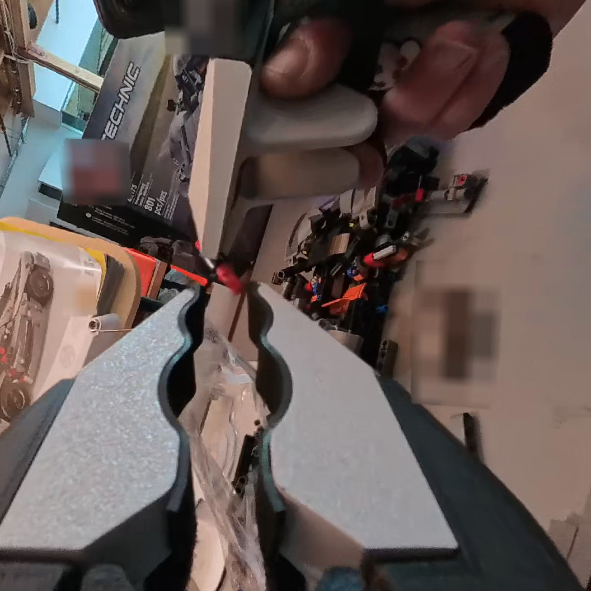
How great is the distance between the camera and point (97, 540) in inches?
2.23

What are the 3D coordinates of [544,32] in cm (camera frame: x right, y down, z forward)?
(8.9, -9.6, 19.7)

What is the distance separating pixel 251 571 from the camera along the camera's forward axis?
0.998 feet

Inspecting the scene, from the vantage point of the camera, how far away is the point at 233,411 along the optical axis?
19.17 inches

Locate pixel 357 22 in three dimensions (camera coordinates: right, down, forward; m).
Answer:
(0.017, -0.087, 0.161)

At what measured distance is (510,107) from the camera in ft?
1.015

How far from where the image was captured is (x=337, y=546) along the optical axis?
63mm

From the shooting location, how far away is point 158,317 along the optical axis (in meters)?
0.110

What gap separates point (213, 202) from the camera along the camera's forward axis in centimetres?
14.9

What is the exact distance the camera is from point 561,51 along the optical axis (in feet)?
0.962

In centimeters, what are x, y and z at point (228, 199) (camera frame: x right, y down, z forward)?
(-2.5, -3.1, 15.3)

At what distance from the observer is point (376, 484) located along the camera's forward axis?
7.2 cm
